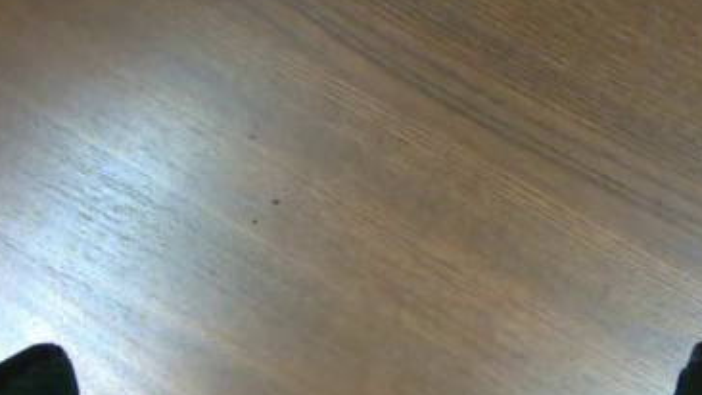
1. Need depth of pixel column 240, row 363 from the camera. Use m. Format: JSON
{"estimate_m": 0.352}
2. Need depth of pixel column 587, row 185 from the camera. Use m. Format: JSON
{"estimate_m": 0.247}
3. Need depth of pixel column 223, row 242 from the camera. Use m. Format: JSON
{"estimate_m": 0.322}
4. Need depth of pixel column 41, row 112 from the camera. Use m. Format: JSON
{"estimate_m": 0.329}
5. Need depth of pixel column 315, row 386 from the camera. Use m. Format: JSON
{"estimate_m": 0.340}
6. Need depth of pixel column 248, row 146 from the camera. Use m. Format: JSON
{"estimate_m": 0.294}
